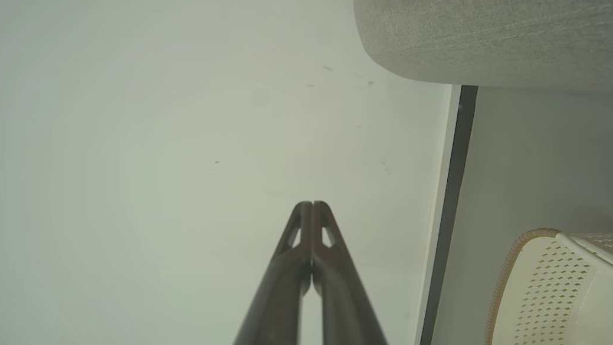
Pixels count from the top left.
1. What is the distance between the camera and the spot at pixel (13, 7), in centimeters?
About 51.1 centimeters.
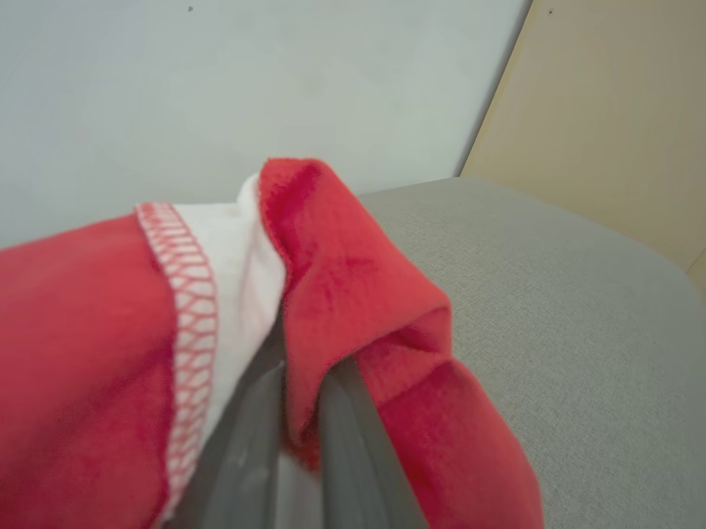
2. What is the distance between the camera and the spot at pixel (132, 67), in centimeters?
About 35.8 centimeters.
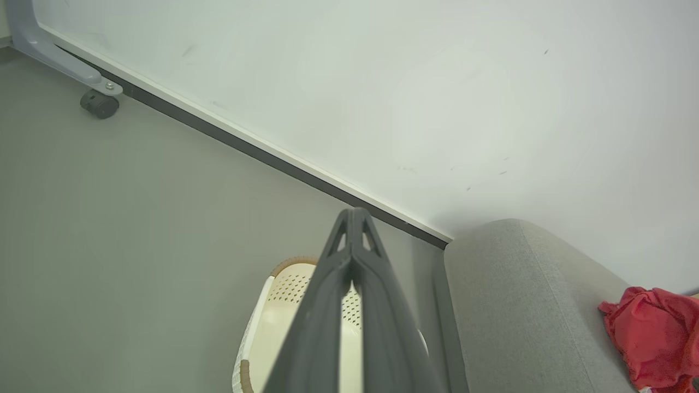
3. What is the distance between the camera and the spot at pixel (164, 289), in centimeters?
About 44.9 centimeters.
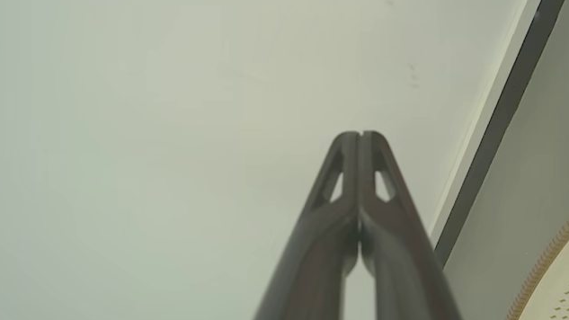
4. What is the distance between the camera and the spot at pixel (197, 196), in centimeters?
About 78.4 centimeters.
